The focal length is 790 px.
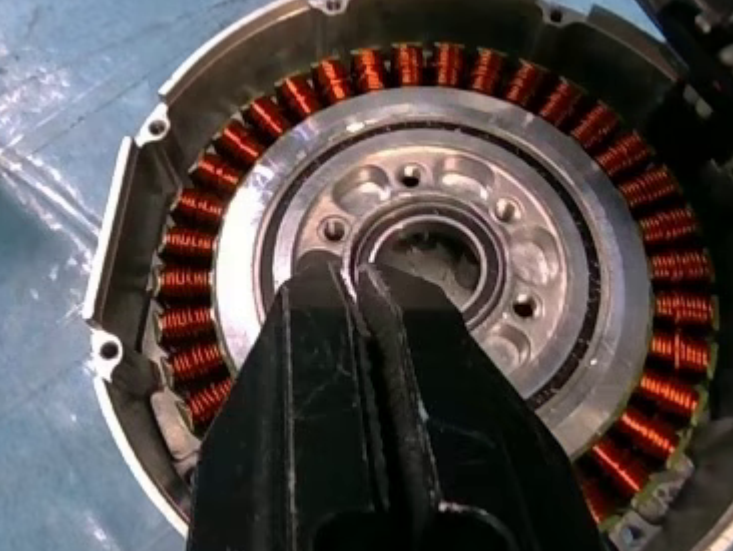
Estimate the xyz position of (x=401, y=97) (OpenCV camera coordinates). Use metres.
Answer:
(0.005, -0.028, 0.123)

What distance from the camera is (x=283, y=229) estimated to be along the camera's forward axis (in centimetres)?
11.5

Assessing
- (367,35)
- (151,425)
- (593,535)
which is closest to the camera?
(593,535)

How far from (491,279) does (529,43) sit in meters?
0.040

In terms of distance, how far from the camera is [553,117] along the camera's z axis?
0.123m

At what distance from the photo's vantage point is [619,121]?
0.124 meters

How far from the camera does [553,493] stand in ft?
0.211

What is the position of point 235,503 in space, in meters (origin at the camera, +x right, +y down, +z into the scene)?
(-0.010, 0.018, 0.062)

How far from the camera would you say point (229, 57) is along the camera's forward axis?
122mm

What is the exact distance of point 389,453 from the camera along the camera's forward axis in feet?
0.226

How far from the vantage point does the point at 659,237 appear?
0.386ft

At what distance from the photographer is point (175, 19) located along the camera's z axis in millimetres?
161

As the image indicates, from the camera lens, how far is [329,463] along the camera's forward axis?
0.063 metres

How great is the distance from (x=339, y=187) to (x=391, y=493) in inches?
2.31

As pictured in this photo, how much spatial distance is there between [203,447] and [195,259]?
0.053 m

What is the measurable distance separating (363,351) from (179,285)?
0.045 meters

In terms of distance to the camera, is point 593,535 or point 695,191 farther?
point 695,191

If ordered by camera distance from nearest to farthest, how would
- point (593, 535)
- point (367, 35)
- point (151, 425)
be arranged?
point (593, 535) < point (151, 425) < point (367, 35)

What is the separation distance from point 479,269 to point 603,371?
0.069ft

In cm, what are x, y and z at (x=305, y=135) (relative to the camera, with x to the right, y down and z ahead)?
(-0.9, -2.1, 12.0)

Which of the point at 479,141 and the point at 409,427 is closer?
the point at 409,427

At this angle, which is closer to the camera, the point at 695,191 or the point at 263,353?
the point at 263,353
